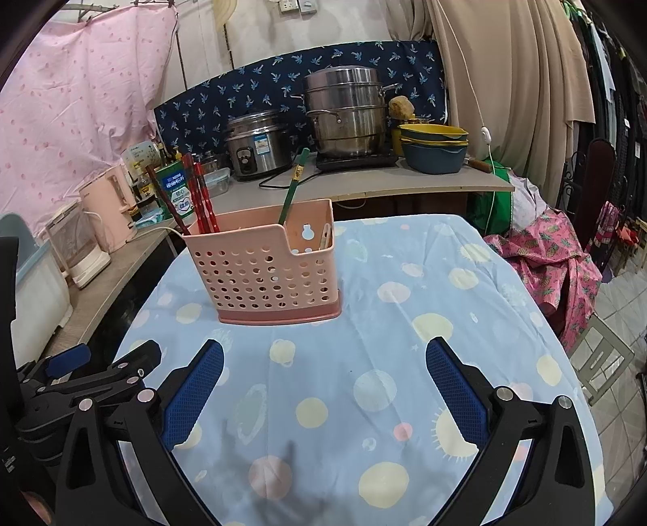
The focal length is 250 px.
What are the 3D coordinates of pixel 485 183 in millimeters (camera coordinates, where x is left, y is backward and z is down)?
(-488, -618, -272)

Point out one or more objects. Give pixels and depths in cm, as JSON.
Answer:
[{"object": "counter", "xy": [384, 182], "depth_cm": 67.6}, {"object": "holder", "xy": [267, 275], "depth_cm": 29.5}, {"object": "steel steamer pot", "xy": [348, 113], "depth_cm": 67.5}, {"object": "red chopsticks", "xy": [200, 194], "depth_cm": 30.4}, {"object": "cloth", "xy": [404, 324], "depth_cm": 30.6}, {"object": "green chopstick", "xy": [293, 184], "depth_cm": 27.9}]

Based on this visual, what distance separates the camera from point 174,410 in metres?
0.06

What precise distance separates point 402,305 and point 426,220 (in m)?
0.27

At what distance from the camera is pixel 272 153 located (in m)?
0.86

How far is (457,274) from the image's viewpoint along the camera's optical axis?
0.37 m

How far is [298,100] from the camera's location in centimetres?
94.1

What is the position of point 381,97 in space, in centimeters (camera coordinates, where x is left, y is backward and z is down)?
(-18.9, -67.9, -58.5)

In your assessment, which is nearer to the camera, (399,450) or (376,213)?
(399,450)

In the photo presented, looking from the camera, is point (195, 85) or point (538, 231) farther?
point (195, 85)

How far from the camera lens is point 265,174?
893 millimetres

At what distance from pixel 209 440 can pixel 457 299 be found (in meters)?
0.37

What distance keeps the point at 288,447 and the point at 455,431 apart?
16.8cm

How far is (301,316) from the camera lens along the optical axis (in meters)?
0.34

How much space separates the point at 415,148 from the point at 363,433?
2.452ft

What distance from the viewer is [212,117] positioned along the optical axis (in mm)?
969

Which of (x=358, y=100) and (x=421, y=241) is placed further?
(x=358, y=100)

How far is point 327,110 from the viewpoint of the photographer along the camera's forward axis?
0.68 m
